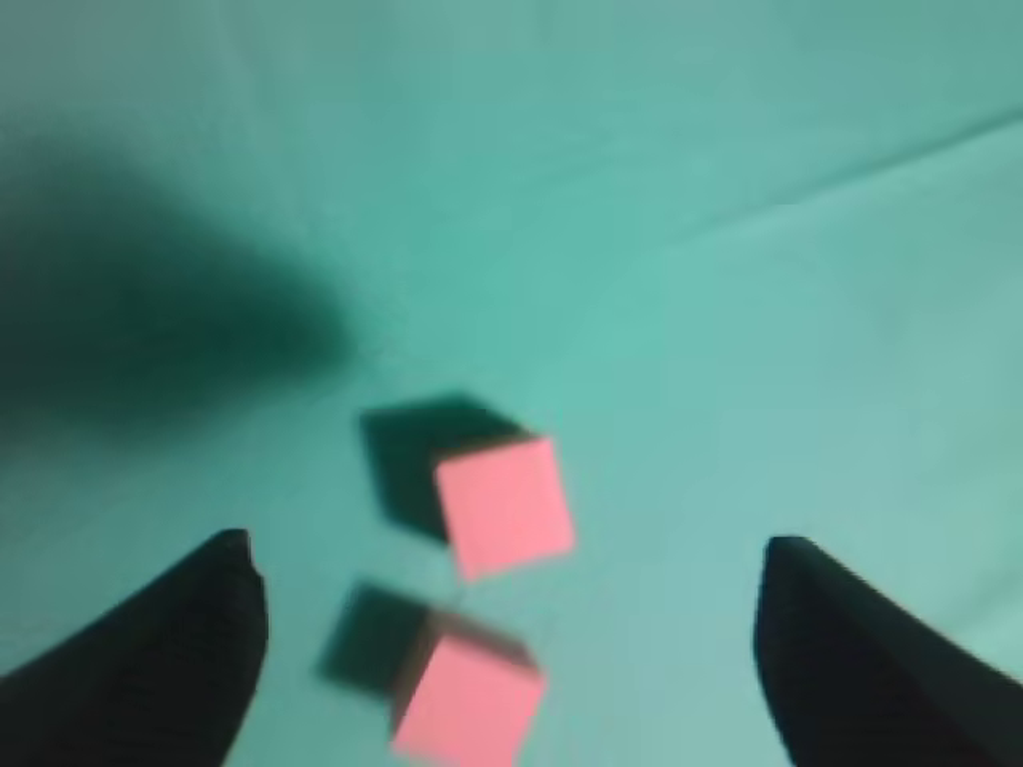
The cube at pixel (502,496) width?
~0.029 m
